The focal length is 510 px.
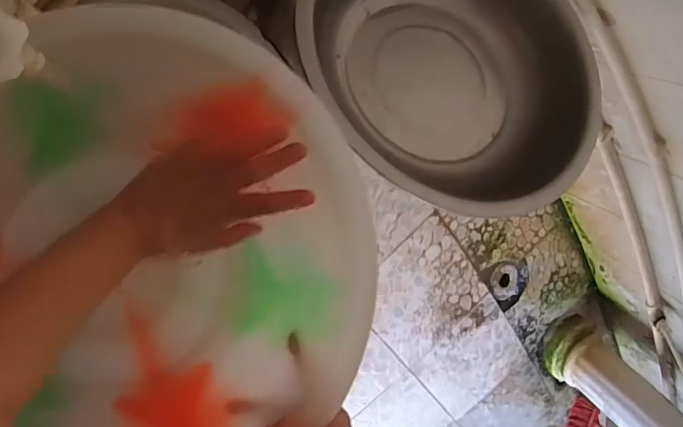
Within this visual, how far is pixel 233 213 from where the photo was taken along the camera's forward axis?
0.407 metres

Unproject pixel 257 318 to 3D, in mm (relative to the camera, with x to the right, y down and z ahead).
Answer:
(-74, 93, 437)

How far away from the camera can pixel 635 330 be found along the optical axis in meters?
1.465

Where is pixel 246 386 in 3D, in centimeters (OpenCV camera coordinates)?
(-7.8, 14.4, 40.2)

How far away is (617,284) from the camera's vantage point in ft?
4.535

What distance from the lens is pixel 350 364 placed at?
0.362 metres

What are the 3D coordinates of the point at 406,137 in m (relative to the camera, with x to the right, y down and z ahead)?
(0.090, -0.105, 0.684)

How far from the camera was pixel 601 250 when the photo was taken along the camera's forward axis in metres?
1.353

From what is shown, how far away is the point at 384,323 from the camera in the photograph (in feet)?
4.198

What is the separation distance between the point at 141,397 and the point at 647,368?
1.775 meters

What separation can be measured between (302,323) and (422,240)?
863mm

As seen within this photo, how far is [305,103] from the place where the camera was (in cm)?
37.3

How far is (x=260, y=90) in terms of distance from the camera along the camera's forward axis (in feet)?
1.232

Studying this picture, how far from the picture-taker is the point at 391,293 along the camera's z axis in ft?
4.108
